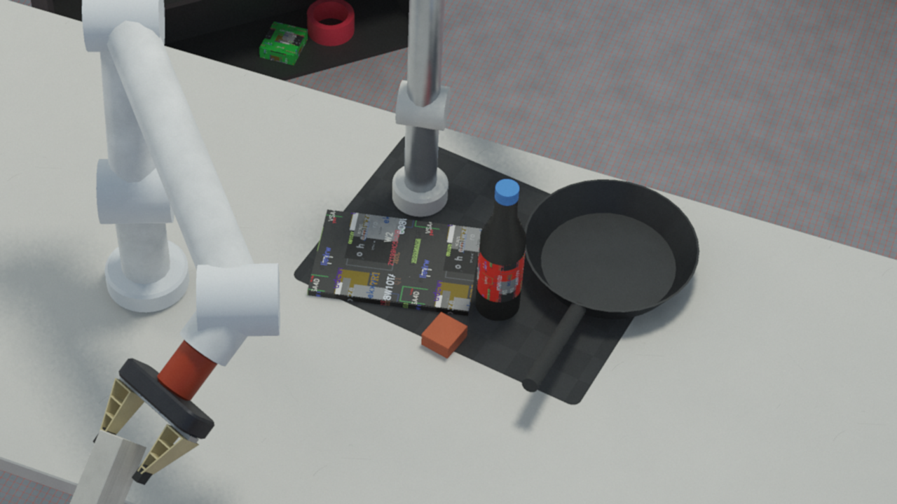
What's the length of the vector from pixel (146, 445) to pixel (340, 204)? Measure in m.
0.48 metres
What's the length of the vector from the bottle at pixel (501, 257) to the block at pixel (443, 335)? Measure in m.
0.14 metres
What's the length of the vector from the book at pixel (396, 262) to pixel (148, 50)? Measure in m.
0.50 metres
What's the length of the vector from pixel (303, 92) to the pan at pixel (606, 255)? Measure in m.
0.53 metres
